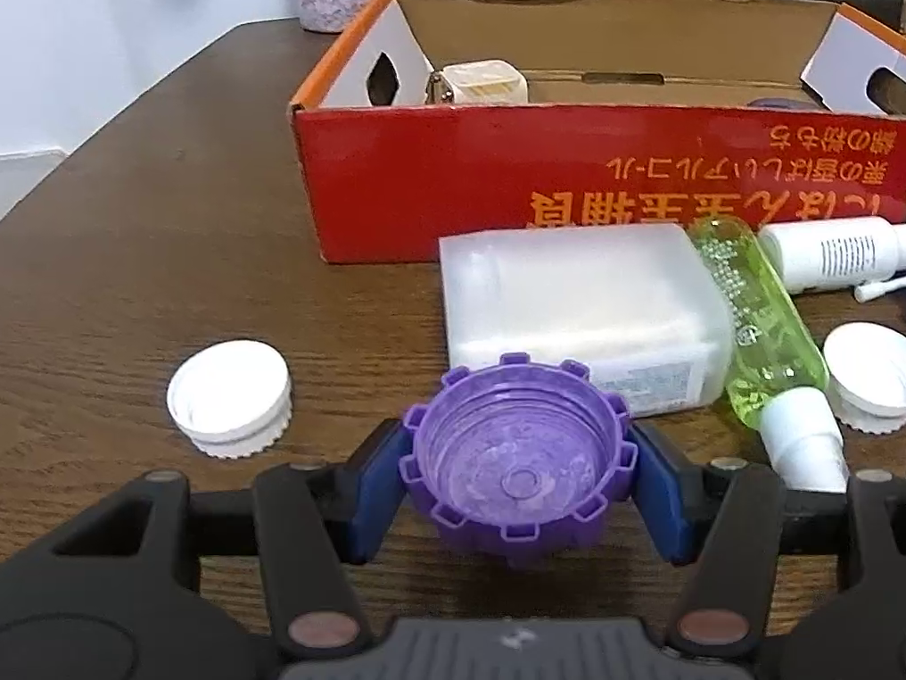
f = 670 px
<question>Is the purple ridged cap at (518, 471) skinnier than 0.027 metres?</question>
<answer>no</answer>
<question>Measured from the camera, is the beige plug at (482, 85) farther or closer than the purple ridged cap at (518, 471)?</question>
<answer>farther</answer>
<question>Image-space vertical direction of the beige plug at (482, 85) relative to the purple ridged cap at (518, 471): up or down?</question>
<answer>up</answer>
